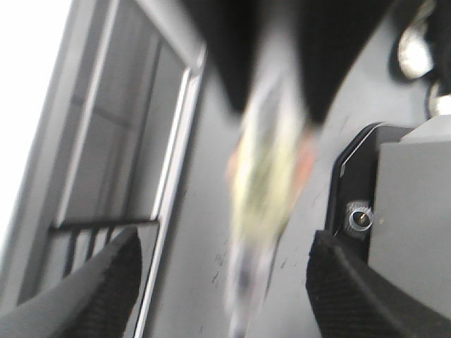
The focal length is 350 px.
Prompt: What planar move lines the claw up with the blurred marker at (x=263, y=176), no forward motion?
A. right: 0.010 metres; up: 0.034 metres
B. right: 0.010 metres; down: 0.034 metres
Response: A. right: 0.010 metres; up: 0.034 metres

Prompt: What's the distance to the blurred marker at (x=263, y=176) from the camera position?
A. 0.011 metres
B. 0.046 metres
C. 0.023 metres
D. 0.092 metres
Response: D. 0.092 metres

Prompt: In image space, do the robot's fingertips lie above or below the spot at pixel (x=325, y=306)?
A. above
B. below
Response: A. above

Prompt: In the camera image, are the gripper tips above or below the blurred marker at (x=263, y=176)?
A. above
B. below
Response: B. below

